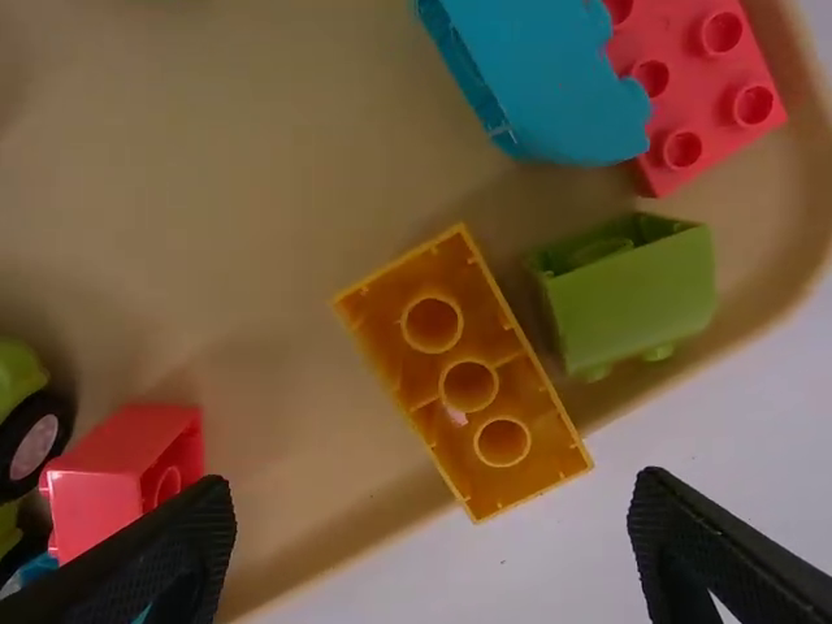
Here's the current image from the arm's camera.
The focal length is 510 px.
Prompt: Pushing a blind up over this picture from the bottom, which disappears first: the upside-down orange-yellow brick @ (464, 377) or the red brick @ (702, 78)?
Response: The upside-down orange-yellow brick

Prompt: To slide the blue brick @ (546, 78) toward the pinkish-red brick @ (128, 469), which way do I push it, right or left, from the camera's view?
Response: Left

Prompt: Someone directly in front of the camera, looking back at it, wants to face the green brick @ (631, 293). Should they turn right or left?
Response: Left

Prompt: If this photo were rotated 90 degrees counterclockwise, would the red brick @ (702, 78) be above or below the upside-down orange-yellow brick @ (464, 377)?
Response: Above

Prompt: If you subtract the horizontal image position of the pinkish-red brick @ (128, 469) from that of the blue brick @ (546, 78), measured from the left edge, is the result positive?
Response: Yes

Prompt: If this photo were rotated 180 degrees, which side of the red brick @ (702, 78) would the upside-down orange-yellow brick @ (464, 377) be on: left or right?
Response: Right

